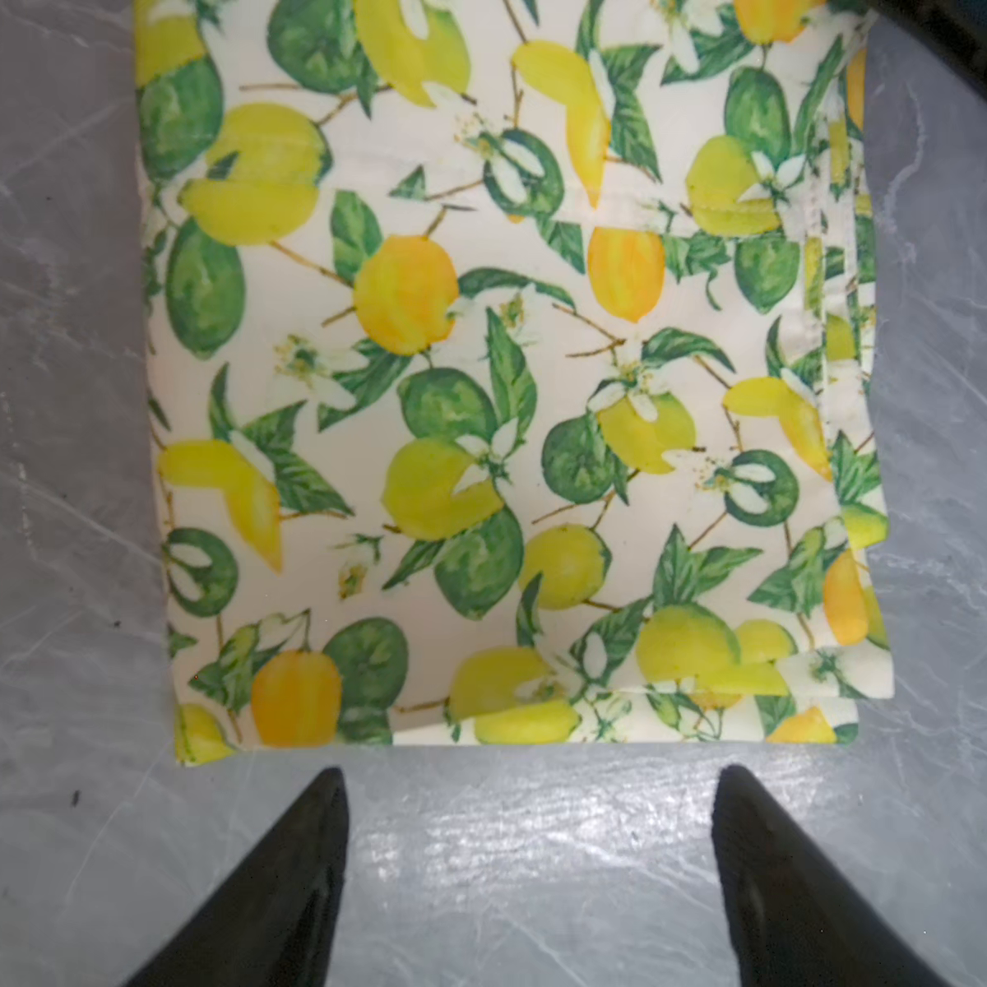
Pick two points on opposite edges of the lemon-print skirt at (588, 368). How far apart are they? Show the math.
Actual size ≈ 18.2 cm
Opposite edges: (150, 381), (871, 360)
Apparent size = √((871 − 150)² + (381 − 360)²) = 721 px
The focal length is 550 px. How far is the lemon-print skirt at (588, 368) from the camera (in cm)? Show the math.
Distance from the camera = focal length × actual size ÷ apparent size = 550 × 18.2 ÷ 721 = 13.9 cm
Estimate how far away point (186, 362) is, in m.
0.115
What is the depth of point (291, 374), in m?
0.119
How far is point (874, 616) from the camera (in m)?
0.144
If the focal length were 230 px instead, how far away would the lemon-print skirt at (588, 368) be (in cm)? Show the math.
Distance from the camera = focal length × actual size ÷ apparent size = 230 × 18.2 ÷ 721 = 5.8 cm
